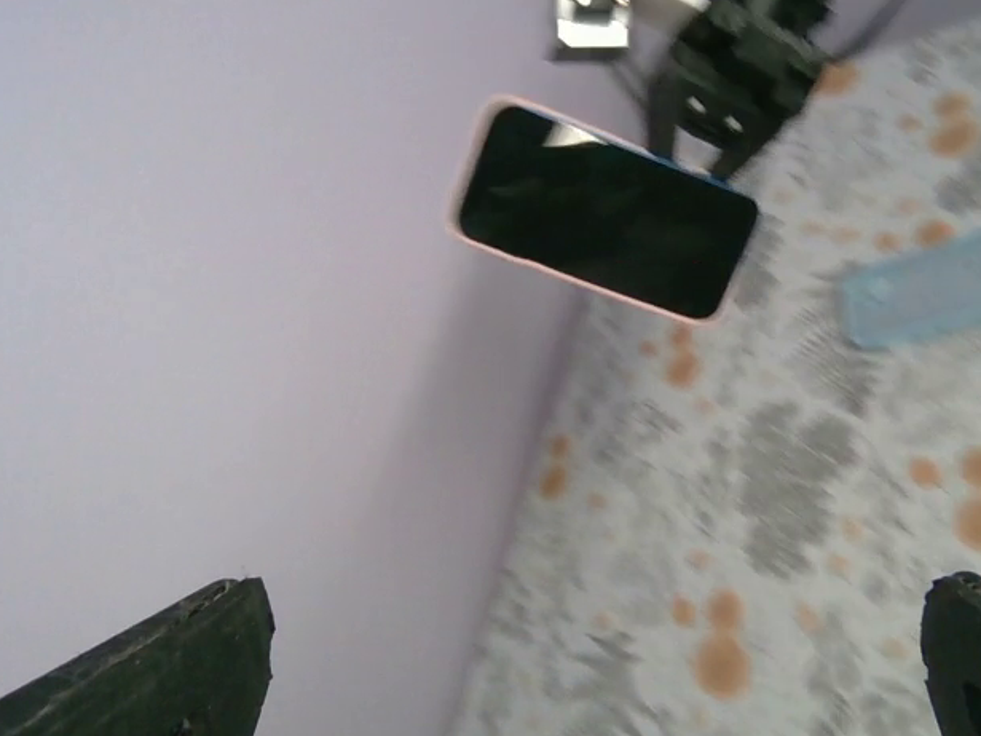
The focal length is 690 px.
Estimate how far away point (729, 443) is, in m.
0.618
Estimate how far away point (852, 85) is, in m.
0.727
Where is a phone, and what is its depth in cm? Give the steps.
Location: (579, 206)
Edges: (471, 161), (736, 267)
Size in pixels = sqrt((736 - 471)**2 + (267 - 161)**2) = 285 px
Real size ~ 14.1 cm
Depth = focal length * real size / size in pixels = 690 * 14.1 / 285 = 34.1 cm
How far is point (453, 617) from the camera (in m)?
0.676
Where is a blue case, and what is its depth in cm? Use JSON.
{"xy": [973, 281], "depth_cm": 54.9}
